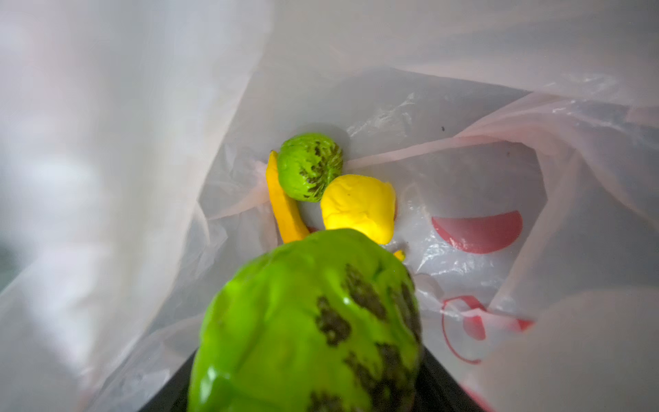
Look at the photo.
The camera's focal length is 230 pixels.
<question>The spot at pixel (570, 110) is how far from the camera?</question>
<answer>0.181m.</answer>
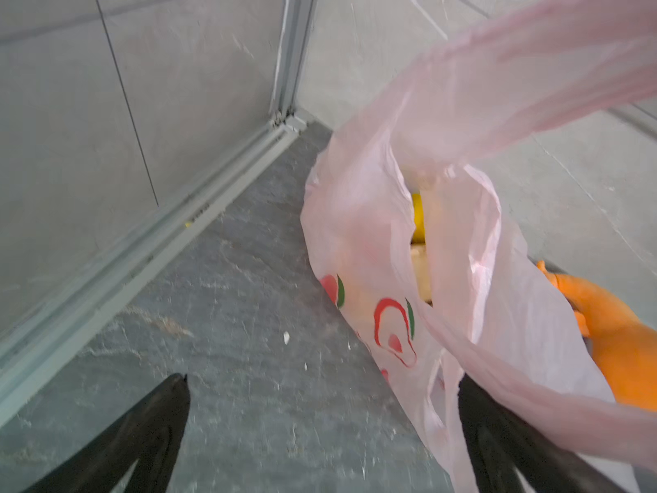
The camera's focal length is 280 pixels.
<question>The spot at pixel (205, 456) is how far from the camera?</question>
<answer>0.237m.</answer>
